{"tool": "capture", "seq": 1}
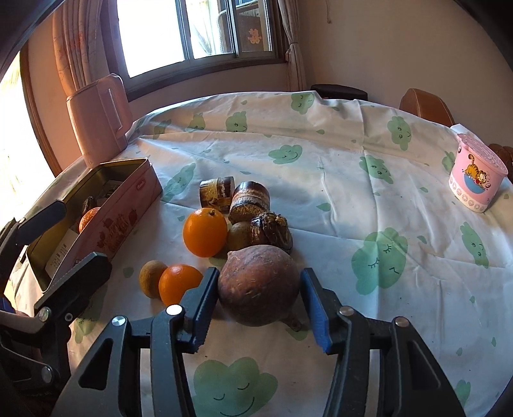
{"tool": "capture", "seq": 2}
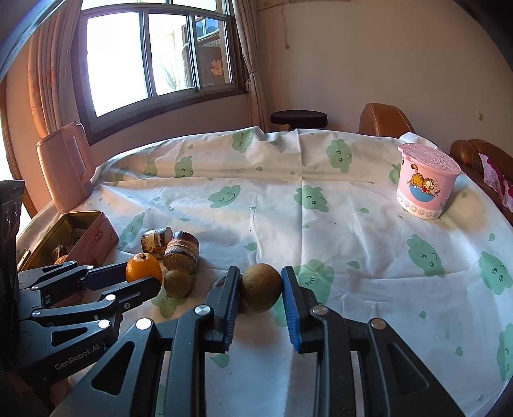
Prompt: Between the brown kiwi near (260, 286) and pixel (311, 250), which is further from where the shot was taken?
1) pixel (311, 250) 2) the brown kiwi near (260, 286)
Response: 1

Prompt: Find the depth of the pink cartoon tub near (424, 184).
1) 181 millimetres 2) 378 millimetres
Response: 1

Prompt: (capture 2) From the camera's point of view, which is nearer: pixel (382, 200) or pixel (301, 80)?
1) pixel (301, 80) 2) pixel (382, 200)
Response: 2

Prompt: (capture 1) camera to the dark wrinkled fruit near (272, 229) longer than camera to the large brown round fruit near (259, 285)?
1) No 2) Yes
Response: 2

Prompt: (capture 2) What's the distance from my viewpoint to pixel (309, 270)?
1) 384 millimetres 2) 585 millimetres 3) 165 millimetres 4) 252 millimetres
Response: 3

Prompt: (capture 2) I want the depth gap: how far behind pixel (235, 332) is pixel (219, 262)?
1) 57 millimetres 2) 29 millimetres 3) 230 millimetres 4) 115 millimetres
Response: 1

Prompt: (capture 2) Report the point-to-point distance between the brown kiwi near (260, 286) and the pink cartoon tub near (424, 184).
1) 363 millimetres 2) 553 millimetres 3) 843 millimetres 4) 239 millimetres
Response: 4

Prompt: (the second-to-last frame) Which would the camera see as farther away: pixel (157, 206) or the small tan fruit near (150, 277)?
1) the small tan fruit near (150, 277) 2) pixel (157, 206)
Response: 2

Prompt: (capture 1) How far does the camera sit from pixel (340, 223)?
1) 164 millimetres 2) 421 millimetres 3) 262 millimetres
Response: 1

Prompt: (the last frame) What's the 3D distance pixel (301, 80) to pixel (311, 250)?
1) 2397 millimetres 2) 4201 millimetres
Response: 1

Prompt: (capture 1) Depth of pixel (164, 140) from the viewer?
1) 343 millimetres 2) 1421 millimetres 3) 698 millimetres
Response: 1

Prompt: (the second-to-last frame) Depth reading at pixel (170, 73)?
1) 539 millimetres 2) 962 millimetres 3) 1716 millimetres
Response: 2

